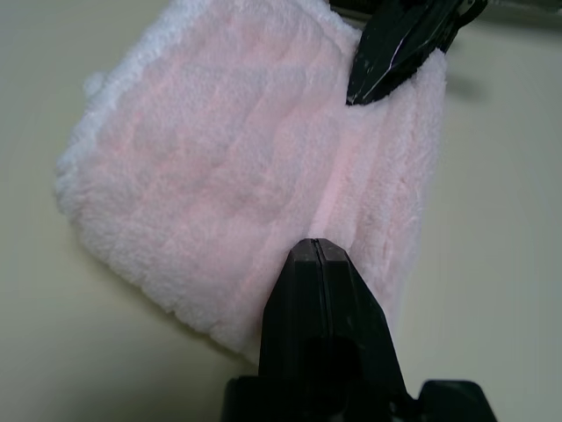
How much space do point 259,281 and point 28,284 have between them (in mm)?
84

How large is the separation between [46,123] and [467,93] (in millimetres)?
224

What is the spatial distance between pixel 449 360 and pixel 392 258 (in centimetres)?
5.6

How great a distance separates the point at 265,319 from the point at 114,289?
0.05 m

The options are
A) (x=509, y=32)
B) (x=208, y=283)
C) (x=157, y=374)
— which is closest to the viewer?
(x=157, y=374)

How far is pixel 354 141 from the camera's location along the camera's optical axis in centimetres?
20.2

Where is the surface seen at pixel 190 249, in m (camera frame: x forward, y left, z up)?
(0.149, 0.039, -0.014)

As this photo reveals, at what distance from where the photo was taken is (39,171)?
150mm

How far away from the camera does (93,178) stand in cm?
15.4

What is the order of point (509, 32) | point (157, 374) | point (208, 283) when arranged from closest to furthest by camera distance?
point (157, 374), point (208, 283), point (509, 32)

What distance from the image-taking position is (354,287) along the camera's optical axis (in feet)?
0.40

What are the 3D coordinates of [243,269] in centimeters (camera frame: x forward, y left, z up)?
(15.0, 1.7, -2.2)

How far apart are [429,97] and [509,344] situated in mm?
158

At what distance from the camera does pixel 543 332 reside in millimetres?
120

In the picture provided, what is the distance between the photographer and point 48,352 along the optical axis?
107mm

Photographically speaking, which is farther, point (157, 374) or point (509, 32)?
point (509, 32)

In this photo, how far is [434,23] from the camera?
16.4 centimetres

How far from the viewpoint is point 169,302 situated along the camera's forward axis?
0.15 metres

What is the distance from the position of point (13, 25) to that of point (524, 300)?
12.32 inches

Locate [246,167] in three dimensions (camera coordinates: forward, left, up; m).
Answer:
(0.168, 0.017, 0.024)

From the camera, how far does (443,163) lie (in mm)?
164

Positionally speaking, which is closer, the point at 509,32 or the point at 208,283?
the point at 208,283
